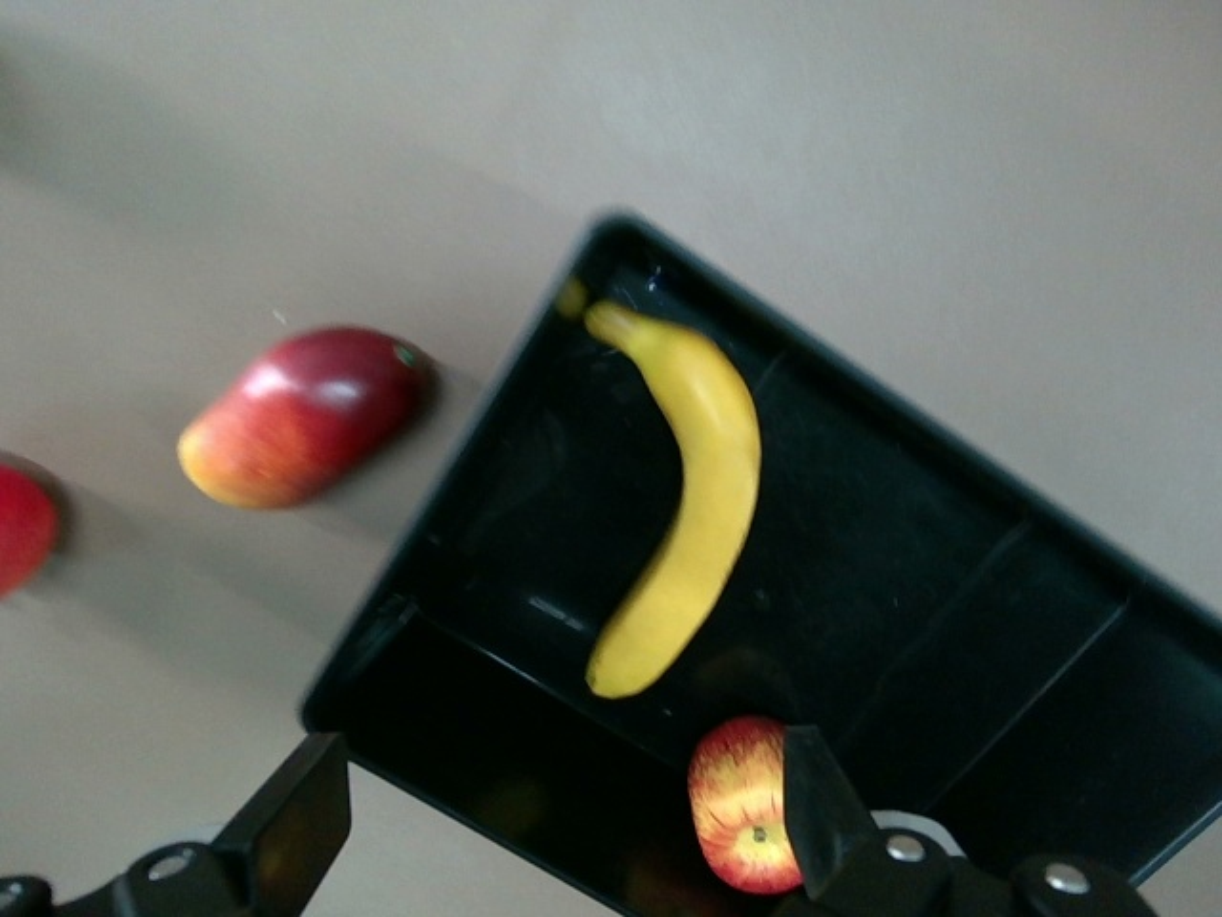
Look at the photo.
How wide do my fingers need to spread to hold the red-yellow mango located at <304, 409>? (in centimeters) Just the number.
6.2
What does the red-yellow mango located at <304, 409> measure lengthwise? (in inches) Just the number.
4.5
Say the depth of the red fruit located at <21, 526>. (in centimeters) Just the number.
35.5
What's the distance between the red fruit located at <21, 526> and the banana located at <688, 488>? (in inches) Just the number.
12.7
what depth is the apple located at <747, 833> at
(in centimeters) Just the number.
34.3
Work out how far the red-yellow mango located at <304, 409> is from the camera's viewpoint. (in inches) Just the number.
12.2
